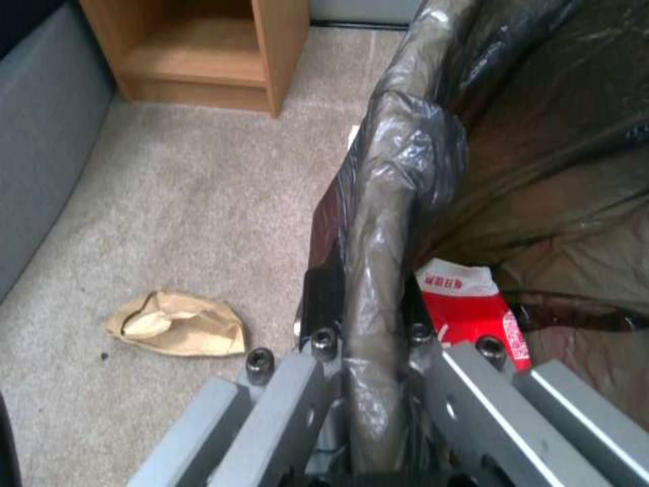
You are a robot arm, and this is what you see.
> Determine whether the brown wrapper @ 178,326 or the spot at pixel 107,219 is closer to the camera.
The brown wrapper @ 178,326.
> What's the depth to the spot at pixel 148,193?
69.9 cm.
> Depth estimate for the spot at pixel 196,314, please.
50.1 cm.
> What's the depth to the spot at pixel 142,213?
67.5 cm.
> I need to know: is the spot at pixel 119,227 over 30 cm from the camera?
Yes.
